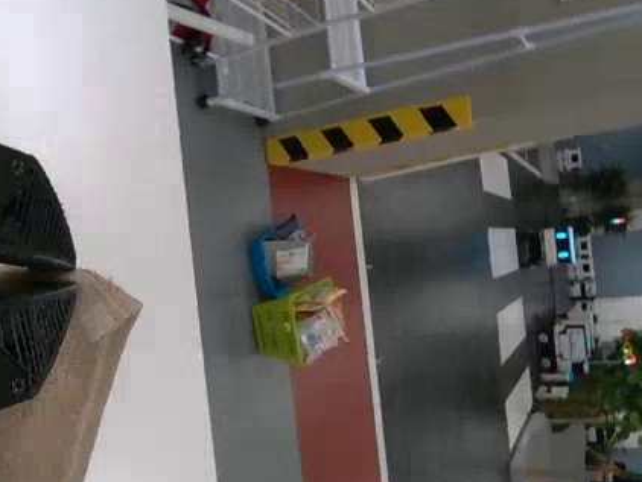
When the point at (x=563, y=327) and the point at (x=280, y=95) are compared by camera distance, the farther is the point at (x=563, y=327).
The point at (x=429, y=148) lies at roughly 2.52 metres from the camera.
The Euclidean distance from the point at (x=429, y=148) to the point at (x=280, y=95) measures 0.65 metres.
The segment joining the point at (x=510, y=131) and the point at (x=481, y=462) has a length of 3.72 metres.
